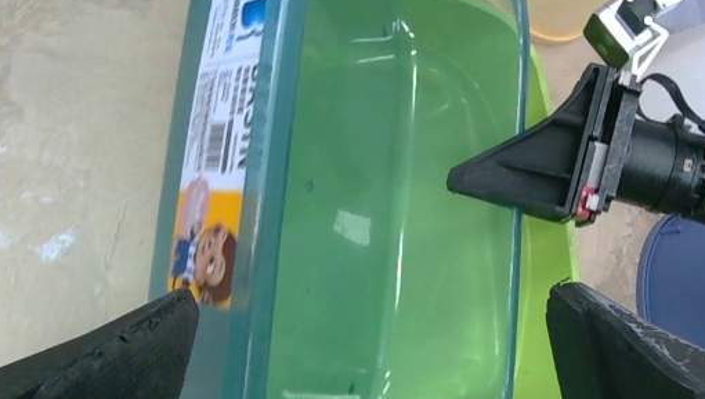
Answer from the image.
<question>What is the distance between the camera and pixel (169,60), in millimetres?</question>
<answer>Its depth is about 419 mm.</answer>
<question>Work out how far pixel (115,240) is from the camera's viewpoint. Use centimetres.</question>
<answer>Roughly 37.8 cm from the viewpoint.</answer>
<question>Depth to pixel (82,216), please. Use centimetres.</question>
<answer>Looks like 37.2 cm.</answer>
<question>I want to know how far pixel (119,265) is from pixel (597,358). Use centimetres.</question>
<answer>They're about 32.7 cm apart.</answer>
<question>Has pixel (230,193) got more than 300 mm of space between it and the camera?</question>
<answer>Nope.</answer>
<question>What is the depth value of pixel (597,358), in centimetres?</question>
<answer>It's roughly 10.8 cm from the lens.</answer>
